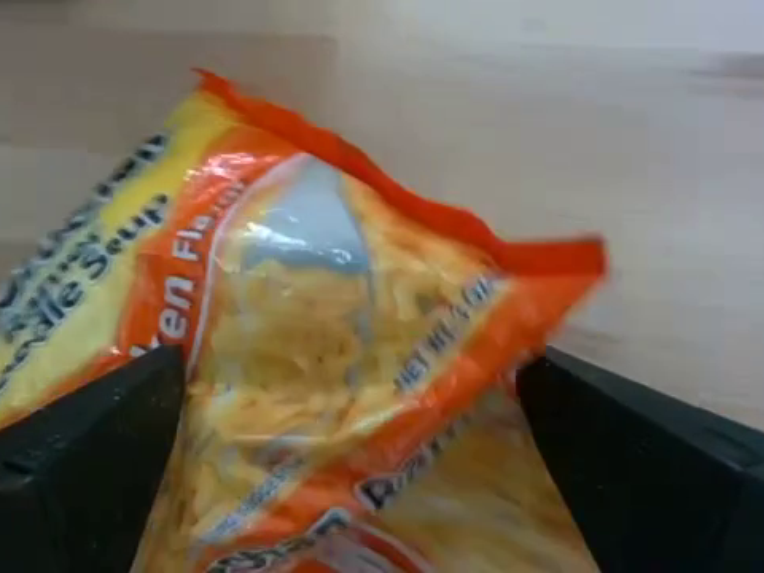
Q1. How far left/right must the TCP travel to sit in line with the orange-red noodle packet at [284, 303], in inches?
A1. Left 0.7 inches.

